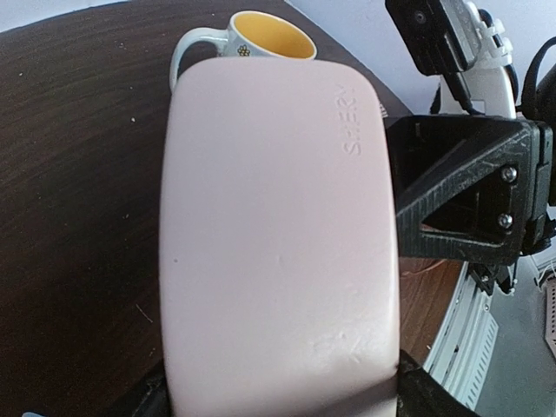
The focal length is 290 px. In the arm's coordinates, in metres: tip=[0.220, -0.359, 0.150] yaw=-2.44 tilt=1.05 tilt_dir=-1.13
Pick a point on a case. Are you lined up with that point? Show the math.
Case: at (279, 226)
Going straight down, the gripper lands at: (288, 368)
Gap right in the picture ≈ -0.020 m
Gap up in the picture ≈ 0.034 m
Picture right, in the arm's axes = (cos(yaw), sin(yaw)) = (cos(-2.44), sin(-2.44)) = (-0.764, -0.645)
Picture up, in the arm's axes = (-sin(yaw), cos(yaw)) = (0.645, -0.764)
Move = gap right * picture right + gap up * picture up = -0.020 * (-0.764, -0.645) + 0.034 * (0.645, -0.764) = (0.037, -0.013) m
Target = tip + move = (0.220, -0.359) + (0.037, -0.013) = (0.257, -0.372) m
Distance to move = sqrt(0.037^2 + (-0.013)^2) = 0.039 m
Lined up (within 0.02 m)? 0.039 >= 0.02, so no
